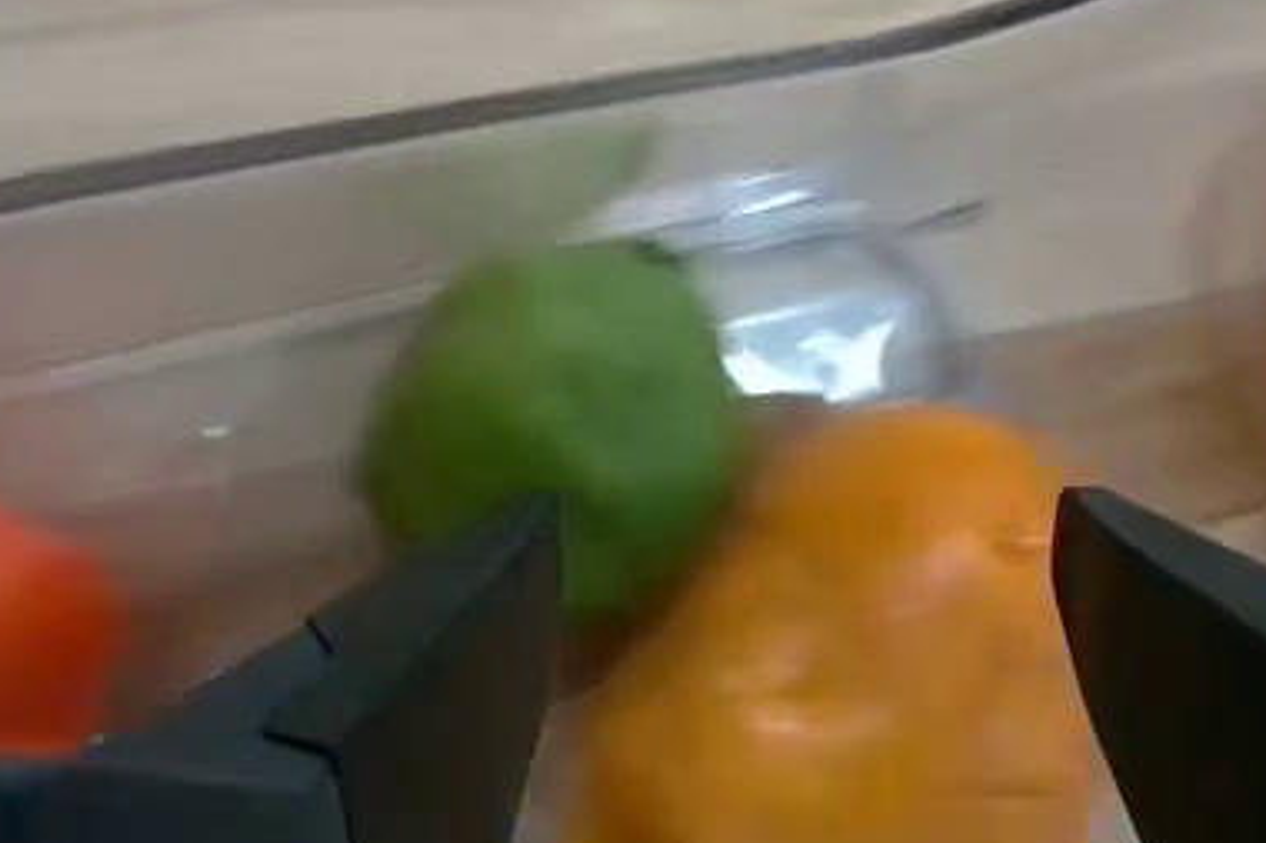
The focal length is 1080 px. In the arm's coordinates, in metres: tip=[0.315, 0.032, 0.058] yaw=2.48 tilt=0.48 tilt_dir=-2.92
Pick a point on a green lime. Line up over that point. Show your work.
Green lime: pixel (554, 418)
Spot straight below the gripper: (757, 520)
Gap right in the image ~ -0.023 m
Gap up in the image ~ 0.012 m
Image right, in the arm's axes = (cos(yaw), sin(yaw)) = (cos(2.48), sin(2.48)) = (-0.789, 0.614)
Image up, in the arm's axes = (-sin(yaw), cos(yaw)) = (-0.614, -0.789)
Move = gap right * image right + gap up * image up = -0.023 * (-0.789, 0.614) + 0.012 * (-0.614, -0.789) = (0.011, -0.024) m
Goal = tip + move = (0.315, 0.032) + (0.011, -0.024) = (0.326, 0.008) m
Length of the move = sqrt(0.011**2 + (-0.024)**2) = 0.026 m
Lined up already (within 0.02 m)? 0.026 >= 0.02, so no
